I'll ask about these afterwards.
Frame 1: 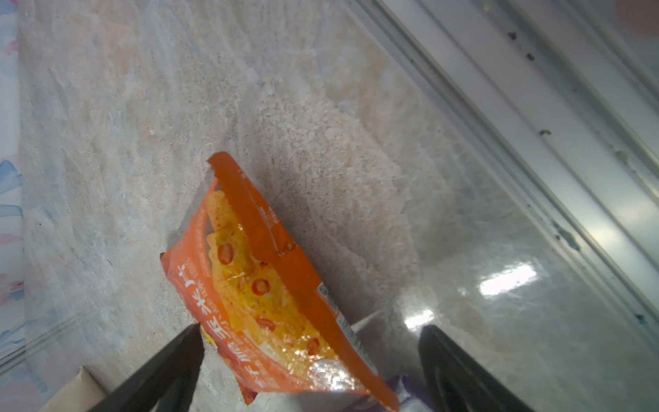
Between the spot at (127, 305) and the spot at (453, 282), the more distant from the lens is the spot at (127, 305).
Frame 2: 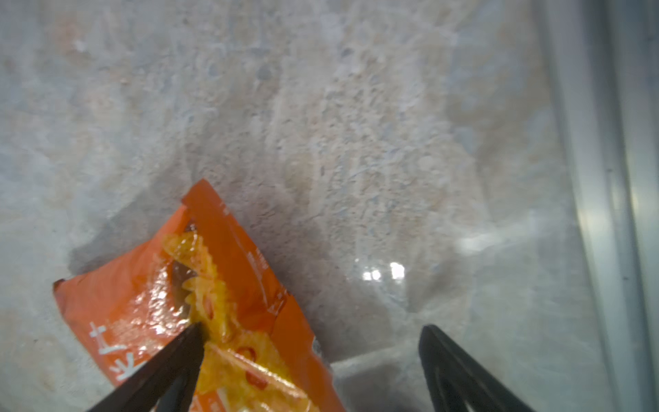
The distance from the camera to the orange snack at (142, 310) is 0.09 metres.
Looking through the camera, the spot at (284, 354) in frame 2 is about 0.08 metres away.
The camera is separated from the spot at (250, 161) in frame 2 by 0.09 metres.
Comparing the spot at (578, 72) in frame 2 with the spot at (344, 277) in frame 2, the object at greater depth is the spot at (344, 277) in frame 2.
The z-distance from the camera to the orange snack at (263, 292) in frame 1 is 0.11 metres.
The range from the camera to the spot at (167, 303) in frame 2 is 0.09 metres.
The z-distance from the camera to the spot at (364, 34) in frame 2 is 0.07 metres.
